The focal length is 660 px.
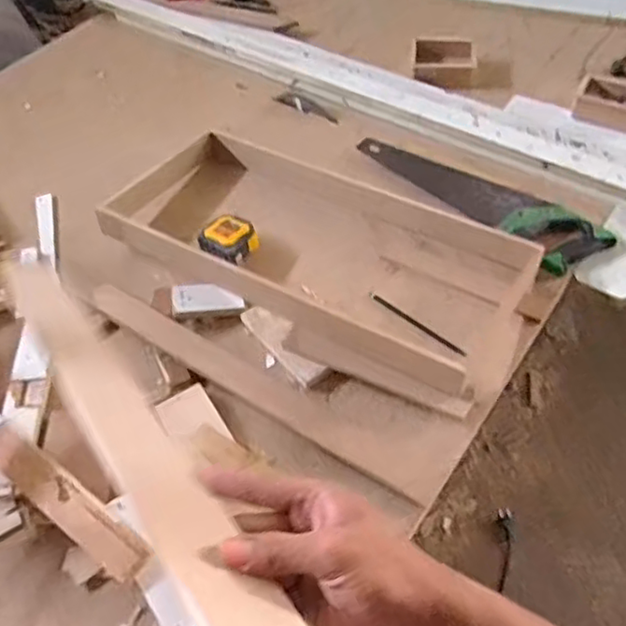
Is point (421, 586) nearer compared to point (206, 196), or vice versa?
point (421, 586)

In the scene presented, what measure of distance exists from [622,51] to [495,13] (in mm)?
291

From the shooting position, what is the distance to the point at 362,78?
1.27 m

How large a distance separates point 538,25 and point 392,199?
659mm

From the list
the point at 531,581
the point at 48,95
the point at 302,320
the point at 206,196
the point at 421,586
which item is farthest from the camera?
the point at 531,581

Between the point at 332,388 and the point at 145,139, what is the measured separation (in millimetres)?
663

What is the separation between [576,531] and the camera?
1489mm

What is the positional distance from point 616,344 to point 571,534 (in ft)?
1.71

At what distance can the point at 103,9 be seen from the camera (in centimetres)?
145.9

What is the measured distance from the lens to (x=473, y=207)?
1.06 meters

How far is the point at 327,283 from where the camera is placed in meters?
0.97

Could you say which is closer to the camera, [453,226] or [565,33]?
[453,226]

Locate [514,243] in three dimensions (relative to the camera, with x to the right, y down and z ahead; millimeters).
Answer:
(296, -102, 966)

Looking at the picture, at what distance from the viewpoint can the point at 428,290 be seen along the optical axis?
0.96 metres

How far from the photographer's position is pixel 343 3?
4.659ft

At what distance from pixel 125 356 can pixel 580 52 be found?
3.496ft

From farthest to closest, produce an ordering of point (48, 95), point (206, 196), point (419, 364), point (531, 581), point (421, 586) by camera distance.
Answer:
point (531, 581) > point (48, 95) > point (206, 196) > point (419, 364) > point (421, 586)

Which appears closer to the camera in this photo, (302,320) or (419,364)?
(419,364)

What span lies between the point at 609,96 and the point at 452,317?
587mm

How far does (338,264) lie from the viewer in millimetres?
999

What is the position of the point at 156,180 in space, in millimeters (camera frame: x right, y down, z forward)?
(-255, -216, 1072)

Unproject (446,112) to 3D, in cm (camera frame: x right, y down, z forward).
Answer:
(24.0, -36.1, 118.4)

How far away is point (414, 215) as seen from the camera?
1041 millimetres
